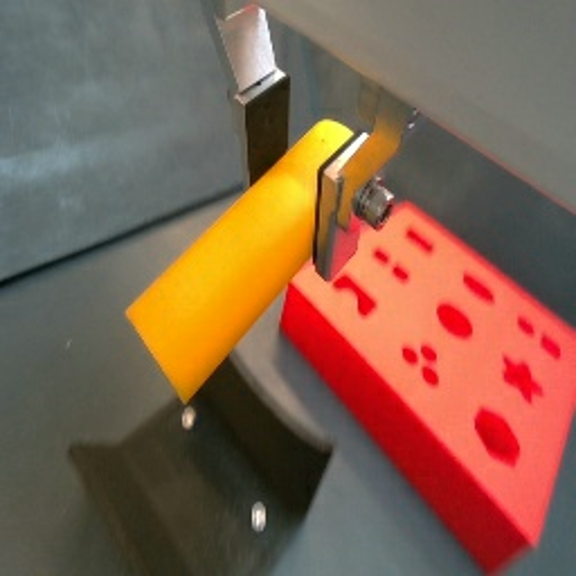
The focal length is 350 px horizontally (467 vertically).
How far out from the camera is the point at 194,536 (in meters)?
0.223

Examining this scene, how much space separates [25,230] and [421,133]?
1.717ft

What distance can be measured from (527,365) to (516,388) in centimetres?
3.4

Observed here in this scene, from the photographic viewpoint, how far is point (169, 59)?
440mm

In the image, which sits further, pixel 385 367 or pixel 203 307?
pixel 385 367

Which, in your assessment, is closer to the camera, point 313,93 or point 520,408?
point 520,408

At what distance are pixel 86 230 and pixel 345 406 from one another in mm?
287

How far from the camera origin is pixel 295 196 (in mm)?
127

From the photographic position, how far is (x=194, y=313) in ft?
0.360

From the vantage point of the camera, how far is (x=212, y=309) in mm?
112

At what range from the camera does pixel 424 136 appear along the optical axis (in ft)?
1.771

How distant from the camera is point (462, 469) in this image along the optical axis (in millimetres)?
246

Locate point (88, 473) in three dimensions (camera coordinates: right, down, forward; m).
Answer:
(-0.112, 0.081, 0.203)

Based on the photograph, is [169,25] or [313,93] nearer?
[169,25]

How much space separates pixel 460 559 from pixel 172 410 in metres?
0.231

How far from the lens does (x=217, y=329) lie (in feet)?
0.371

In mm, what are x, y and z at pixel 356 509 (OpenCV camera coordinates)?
(57, 125, 263)

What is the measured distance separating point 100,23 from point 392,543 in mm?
479

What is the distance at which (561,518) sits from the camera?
0.296 m

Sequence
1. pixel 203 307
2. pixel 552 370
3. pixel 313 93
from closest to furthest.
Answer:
pixel 203 307
pixel 552 370
pixel 313 93

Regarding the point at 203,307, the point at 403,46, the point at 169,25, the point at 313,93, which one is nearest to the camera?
the point at 403,46

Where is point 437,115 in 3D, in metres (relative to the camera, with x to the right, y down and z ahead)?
(0.029, -0.024, 0.064)

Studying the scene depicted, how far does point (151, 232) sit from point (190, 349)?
0.320 metres
